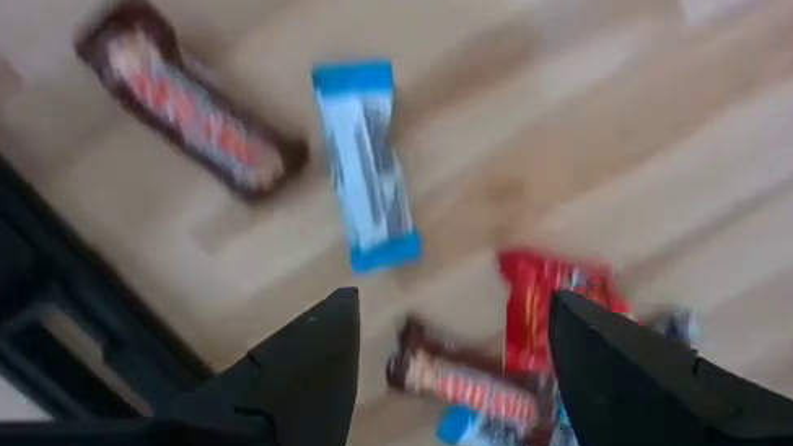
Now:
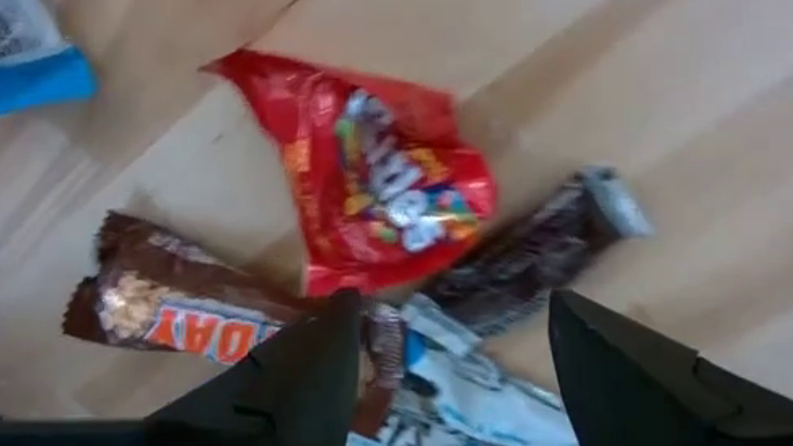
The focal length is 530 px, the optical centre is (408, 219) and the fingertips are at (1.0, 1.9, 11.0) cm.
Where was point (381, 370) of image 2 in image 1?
[544, 418]
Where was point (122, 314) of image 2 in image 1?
[418, 374]
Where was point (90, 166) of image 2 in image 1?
[396, 289]
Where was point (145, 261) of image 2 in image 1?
[426, 344]
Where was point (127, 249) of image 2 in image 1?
[415, 336]
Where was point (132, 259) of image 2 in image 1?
[419, 342]
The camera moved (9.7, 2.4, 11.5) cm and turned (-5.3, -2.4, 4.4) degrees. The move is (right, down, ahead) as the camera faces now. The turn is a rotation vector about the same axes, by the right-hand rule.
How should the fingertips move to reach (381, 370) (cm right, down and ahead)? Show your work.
In image 1: (544, 418)
Lens distortion: small
Without the rotation = (544, 418) rotated by (5.3, 2.4, -4.4) degrees = (576, 354)
Shift in x = 576 - 381 = 195 px
Pixels from centre = 576 - 408 = 168 px
Depth = (focal length · move right - pixels from centre · move ahead) / shift = (530 · 9.7 - 168 · 11.5) / 195 = (5141 - 1932) / 195 = 3209 / 195 = 16.5 cm
Right of the camera = (x - centre x) · depth / focal length = (381 - 408) · 16.5 / 530 = -0.8 cm
Down from the camera = (y - centre y) · depth / focal length = (370 - 219) · 16.5 / 530 = 4.7 cm
From the fingertips = (right, down, depth) - fingertips = (-0.8, 4.7, 16.5) - (1.0, 1.9, 11.0) = (-1.8, 2.8, 5.5) cm
Between the fingers? no
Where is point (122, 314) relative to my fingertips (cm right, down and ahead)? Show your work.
In image 1: (418, 374)
Lens distortion: small
Without the rotation = (418, 374) rotated by (5.3, 2.4, -4.4) degrees = (450, 320)
Shift in x = 450 - 122 = 328 px
Pixels from centre = 450 - 408 = 42 px
Depth = (focal length · move right - pixels from centre · move ahead) / shift = (530 · 9.7 - 42 · 11.5) / 328 = (5141 - 483) / 328 = 4658 / 328 = 14.2 cm
Right of the camera = (x - centre x) · depth / focal length = (122 - 408) · 14.2 / 530 = -7.7 cm
Down from the camera = (y - centre y) · depth / focal length = (314 - 219) · 14.2 / 530 = 2.5 cm
From the fingertips = (right, down, depth) - fingertips = (-7.7, 2.5, 14.2) - (1.0, 1.9, 11.0) = (-8.7, 0.6, 3.2) cm
Between the fingers? no
